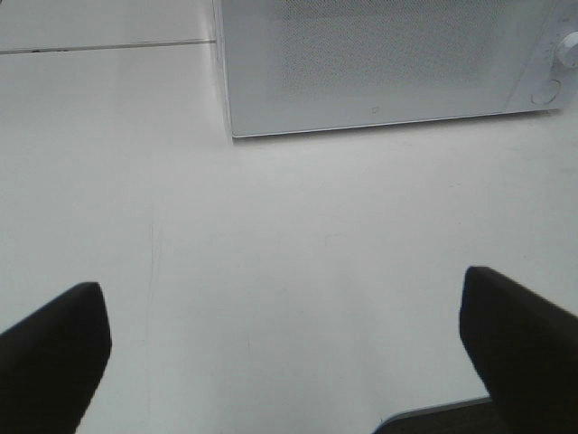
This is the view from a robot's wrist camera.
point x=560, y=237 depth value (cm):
47.5
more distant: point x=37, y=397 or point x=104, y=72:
point x=104, y=72
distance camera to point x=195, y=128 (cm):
56.9
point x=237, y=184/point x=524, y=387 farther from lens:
point x=237, y=184
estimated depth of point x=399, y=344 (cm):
39.0
